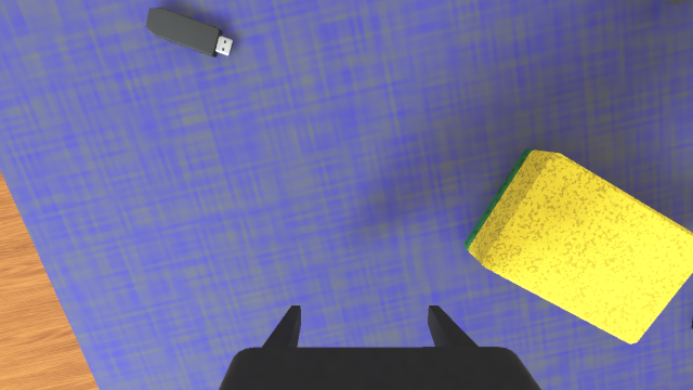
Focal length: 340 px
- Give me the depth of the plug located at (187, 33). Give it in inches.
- 6.5 inches
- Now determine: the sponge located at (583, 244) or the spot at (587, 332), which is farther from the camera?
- the spot at (587, 332)
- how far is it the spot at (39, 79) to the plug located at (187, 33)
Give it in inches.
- 3.3 inches
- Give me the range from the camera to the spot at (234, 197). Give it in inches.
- 7.4 inches
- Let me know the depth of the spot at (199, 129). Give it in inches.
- 7.1 inches
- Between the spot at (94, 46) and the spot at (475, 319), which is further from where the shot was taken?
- the spot at (475, 319)
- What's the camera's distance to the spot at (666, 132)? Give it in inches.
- 7.4 inches
